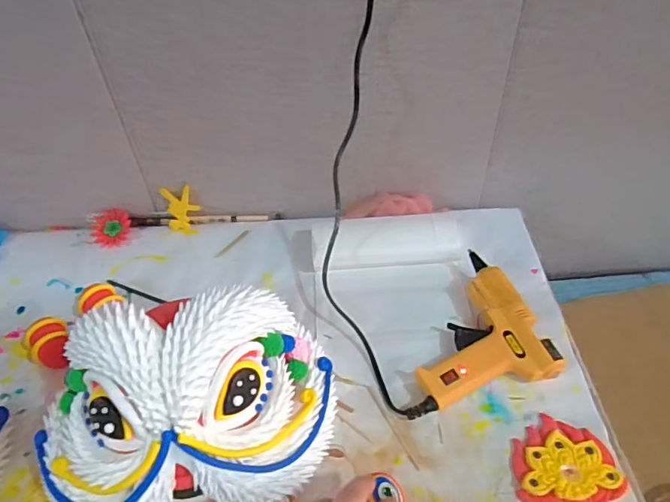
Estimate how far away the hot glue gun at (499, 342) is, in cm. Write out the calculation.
Endpoints: (421, 403), (565, 362)
Physical size ≈ 14.3 cm
Apparent size = √((565 − 421)² + (403 − 362)²) = 150 px
Focal length ≈ 510 px
Depth = focal length × physical size / apparent size = 510 × 14.3 / 150 = 48.6 cm
